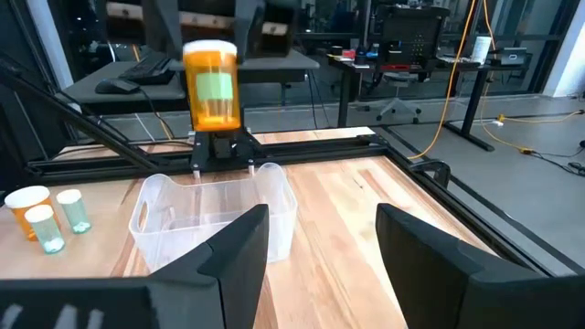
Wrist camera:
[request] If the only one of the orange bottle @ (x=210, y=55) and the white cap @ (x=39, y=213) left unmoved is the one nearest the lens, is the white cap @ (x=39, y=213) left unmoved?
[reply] no
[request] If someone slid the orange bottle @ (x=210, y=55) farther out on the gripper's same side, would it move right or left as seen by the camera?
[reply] left
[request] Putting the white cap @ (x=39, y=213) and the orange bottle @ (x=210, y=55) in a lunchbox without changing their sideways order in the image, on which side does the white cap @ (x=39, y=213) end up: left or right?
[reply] left
